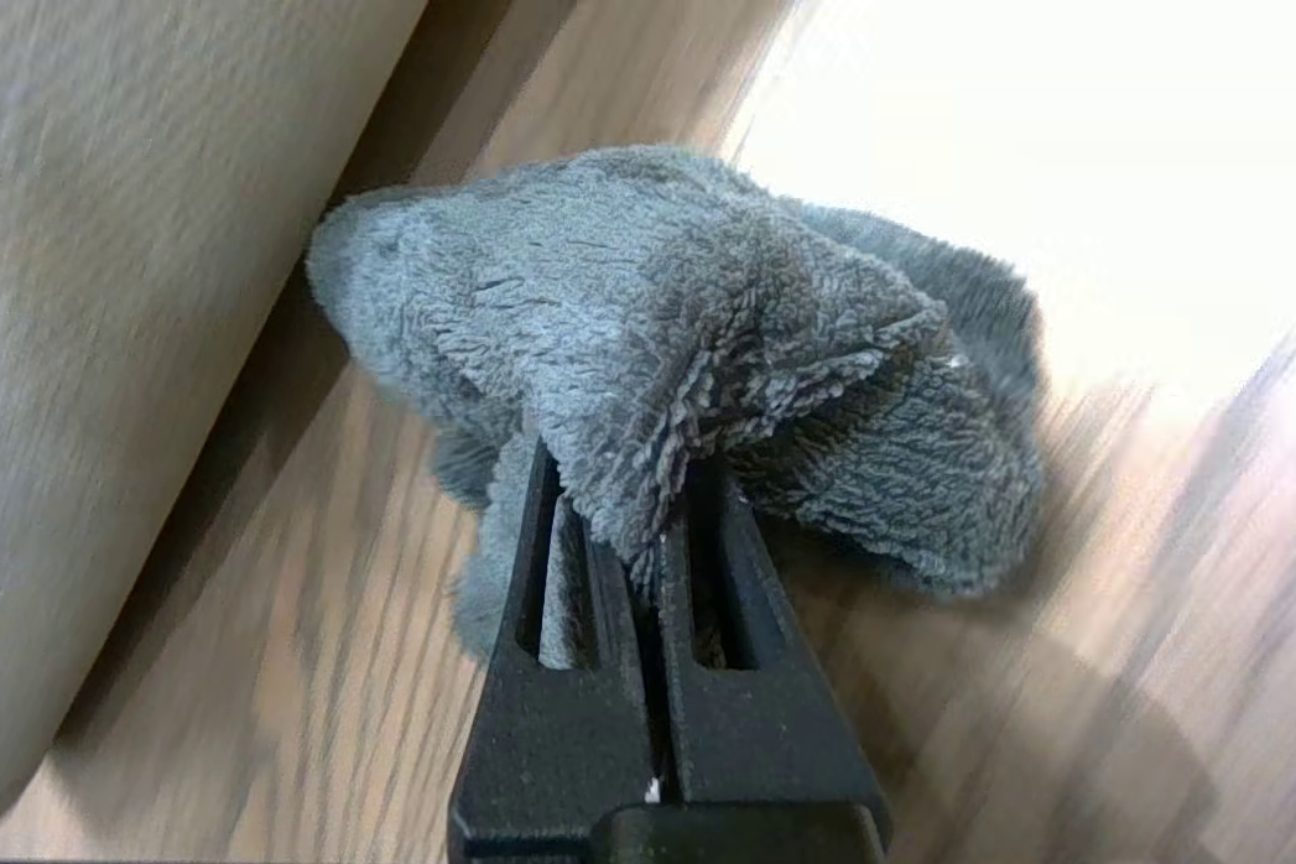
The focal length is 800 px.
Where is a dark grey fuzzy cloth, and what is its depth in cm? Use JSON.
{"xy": [780, 348], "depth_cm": 11.1}
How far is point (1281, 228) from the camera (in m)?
0.116
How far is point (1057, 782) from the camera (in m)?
0.137
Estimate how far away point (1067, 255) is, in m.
0.131
